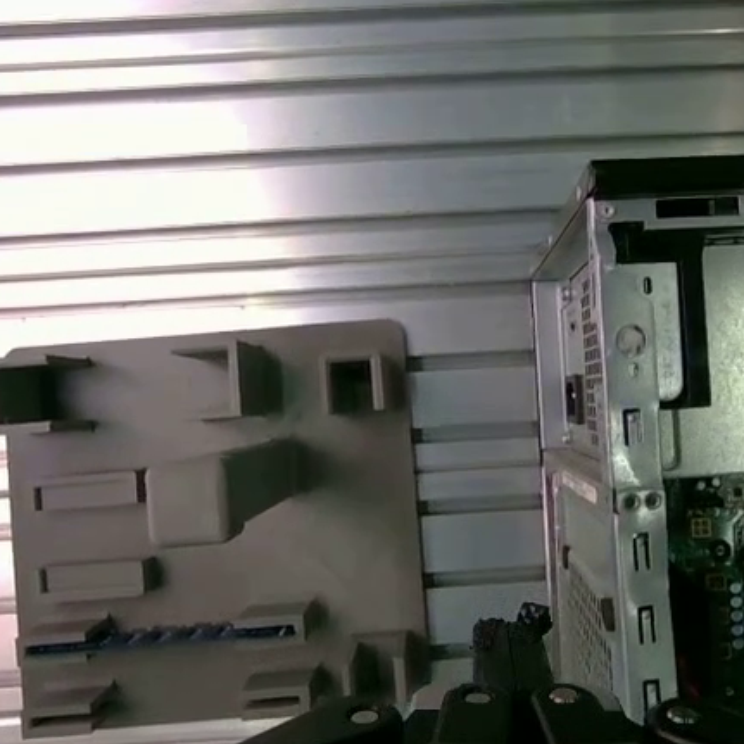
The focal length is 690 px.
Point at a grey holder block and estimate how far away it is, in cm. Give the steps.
Pixel: (201, 501)
Edges: (214, 455), (232, 537)
Size in the image = sqrt((232 - 214)^2 + (537 - 455)^2) = 84 px
Real size: about 2.9 cm
Distance = focal length * real size / size in the image = 690 * 2.9 / 84 = 23.8 cm
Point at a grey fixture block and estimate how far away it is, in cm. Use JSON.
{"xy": [220, 537], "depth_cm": 23.1}
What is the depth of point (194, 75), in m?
0.381
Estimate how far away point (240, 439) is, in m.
0.368
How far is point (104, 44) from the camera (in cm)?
38.1
